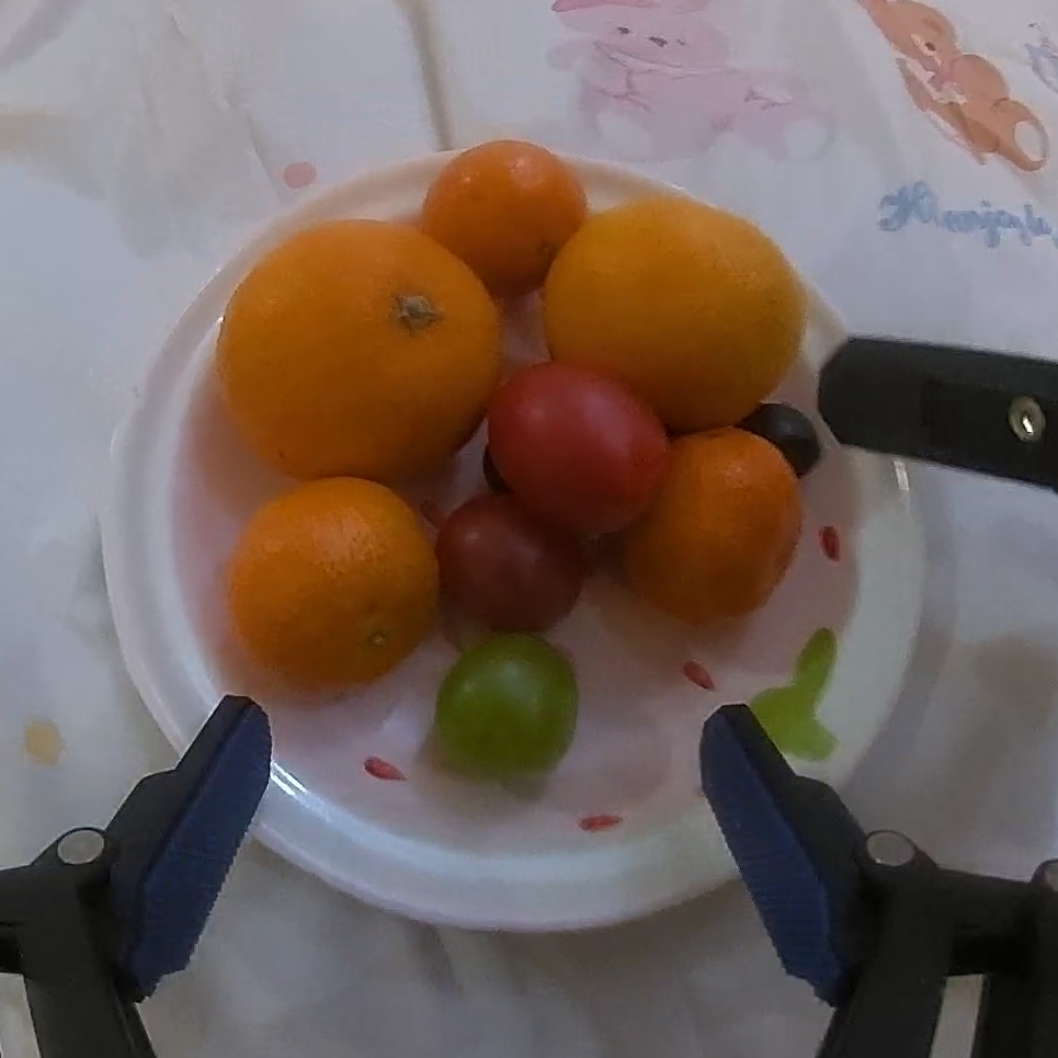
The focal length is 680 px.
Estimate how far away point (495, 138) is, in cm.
19.3
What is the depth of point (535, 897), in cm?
11.9
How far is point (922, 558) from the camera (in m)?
0.141
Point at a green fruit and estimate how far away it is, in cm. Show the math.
Location: (508, 705)
Edge pixels: (435, 708), (578, 708)
Size in the image = 578 - 435 = 143 px
True size ≈ 2.9 cm
Depth = focal length * true size / size in the image = 680 * 2.9 / 143 = 13.8 cm
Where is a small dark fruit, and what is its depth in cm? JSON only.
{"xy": [789, 434], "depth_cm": 15.6}
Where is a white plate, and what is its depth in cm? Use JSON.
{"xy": [173, 675], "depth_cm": 12.9}
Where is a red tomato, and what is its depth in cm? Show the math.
Location: (576, 447)
Edge pixels: (489, 409), (657, 489)
Size in the image = sqrt((657 - 489)^2 + (489 - 409)^2) = 186 px
True size ≈ 3.7 cm
Depth = focal length * true size / size in the image = 680 * 3.7 / 186 = 13.5 cm
